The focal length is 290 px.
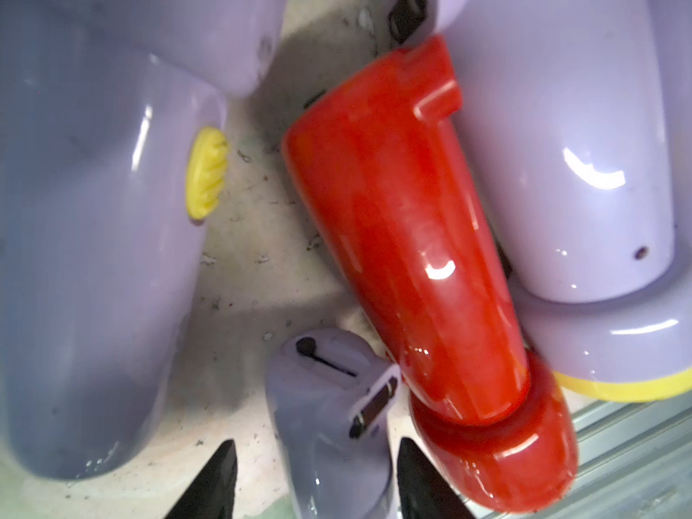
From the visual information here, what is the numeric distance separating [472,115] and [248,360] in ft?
0.296

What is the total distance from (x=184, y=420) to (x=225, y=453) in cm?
3.0

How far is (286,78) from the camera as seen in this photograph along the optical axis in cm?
7.5

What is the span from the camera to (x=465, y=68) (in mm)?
60

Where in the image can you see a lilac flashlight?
[329, 404]

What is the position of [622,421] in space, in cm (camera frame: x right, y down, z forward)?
(14.5, 8.0, 16.5)

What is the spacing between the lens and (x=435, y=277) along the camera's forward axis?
6.3cm

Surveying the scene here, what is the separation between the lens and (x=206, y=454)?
0.339 ft

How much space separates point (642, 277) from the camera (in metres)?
0.074

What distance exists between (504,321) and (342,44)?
0.248ft

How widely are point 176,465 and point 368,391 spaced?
0.286 feet

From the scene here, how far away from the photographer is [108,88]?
0.121ft

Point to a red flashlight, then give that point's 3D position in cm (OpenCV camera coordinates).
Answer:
(419,251), at (1.4, -0.1, 6.1)

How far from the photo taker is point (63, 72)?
3.6 centimetres

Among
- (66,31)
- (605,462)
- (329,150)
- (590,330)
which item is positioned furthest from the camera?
(605,462)

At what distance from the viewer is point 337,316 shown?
0.329ft

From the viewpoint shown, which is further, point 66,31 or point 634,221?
point 634,221

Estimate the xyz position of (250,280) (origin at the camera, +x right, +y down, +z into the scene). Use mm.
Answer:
(-30, 6, 88)

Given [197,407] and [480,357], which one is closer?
[480,357]
